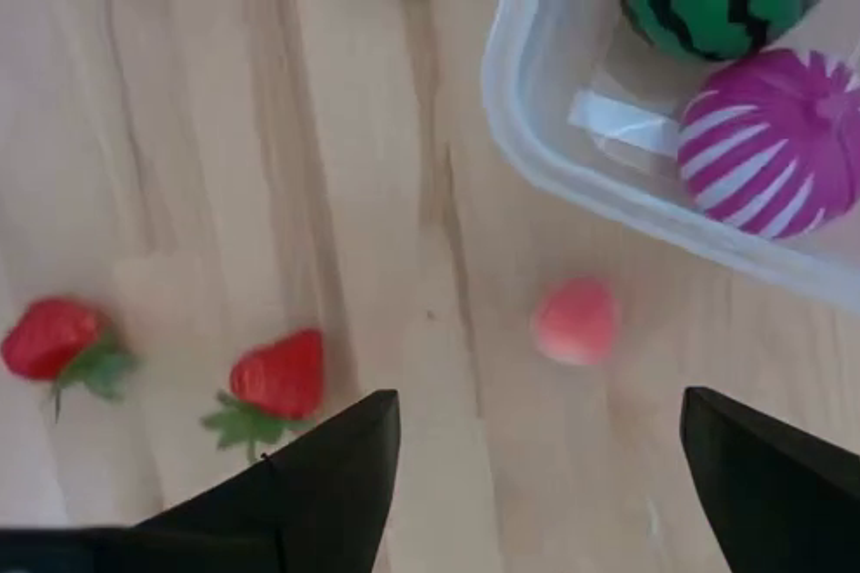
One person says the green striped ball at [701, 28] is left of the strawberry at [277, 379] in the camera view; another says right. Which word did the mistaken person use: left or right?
Left
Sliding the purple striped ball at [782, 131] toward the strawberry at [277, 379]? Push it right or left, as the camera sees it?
Left
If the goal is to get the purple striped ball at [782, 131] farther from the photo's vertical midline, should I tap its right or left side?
Left
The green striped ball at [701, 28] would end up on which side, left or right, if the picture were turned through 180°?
Left
